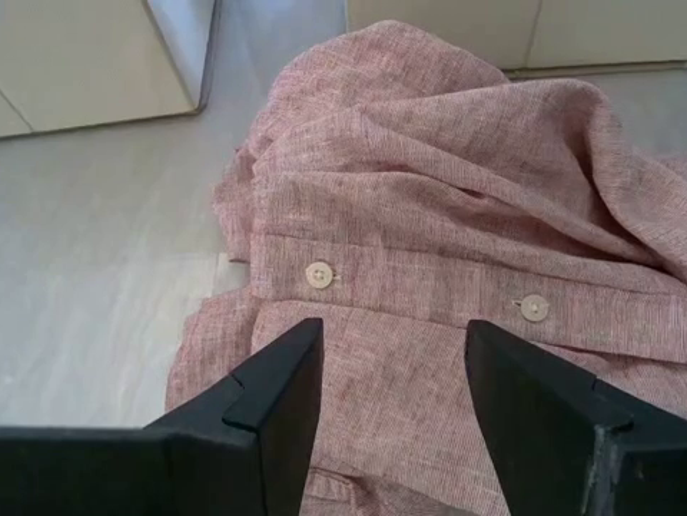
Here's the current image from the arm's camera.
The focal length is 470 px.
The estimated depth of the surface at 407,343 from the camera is 22.1 centimetres.
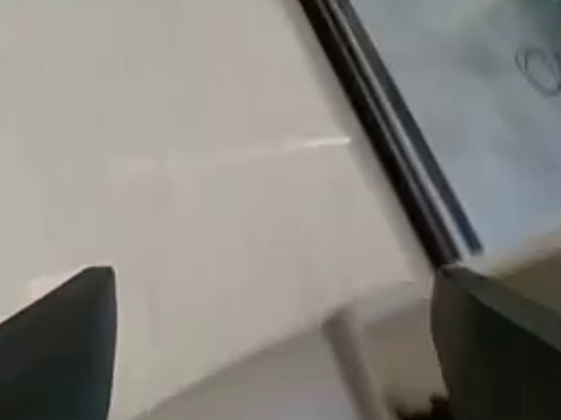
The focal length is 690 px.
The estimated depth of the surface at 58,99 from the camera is 42.3 centimetres.
